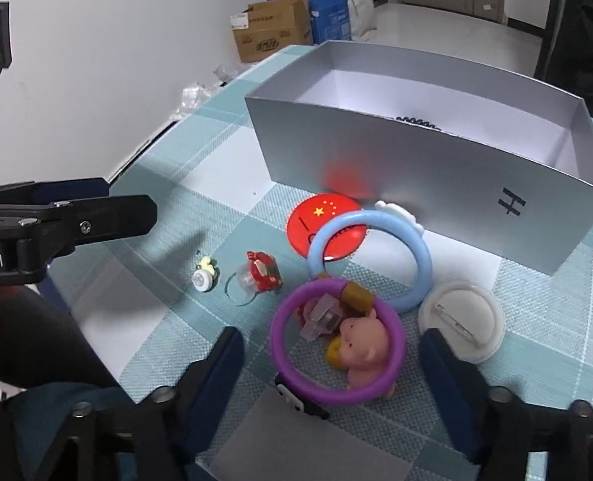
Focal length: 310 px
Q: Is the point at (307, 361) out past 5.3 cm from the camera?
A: yes
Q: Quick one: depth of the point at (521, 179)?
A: around 9.5 cm
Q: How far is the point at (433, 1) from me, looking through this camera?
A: around 164.8 cm
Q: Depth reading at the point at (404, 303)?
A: around 12.6 cm
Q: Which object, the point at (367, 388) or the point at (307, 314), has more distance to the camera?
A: the point at (307, 314)
